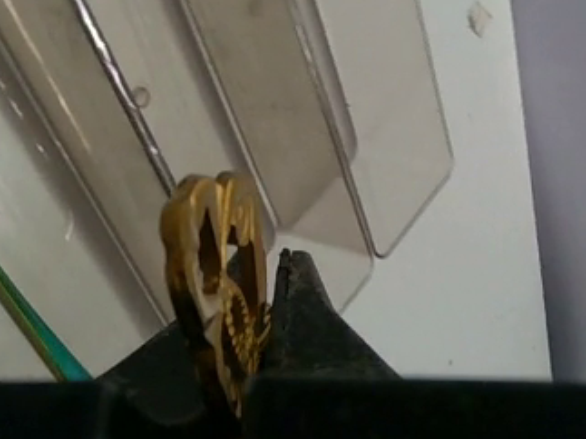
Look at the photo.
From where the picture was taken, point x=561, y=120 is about 57.2 cm away.
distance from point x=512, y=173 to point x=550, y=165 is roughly 4.8 cm
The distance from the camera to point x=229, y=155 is 33.6 cm.
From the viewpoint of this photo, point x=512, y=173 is 58.4 cm away.
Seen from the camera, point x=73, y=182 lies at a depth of 27.4 cm.
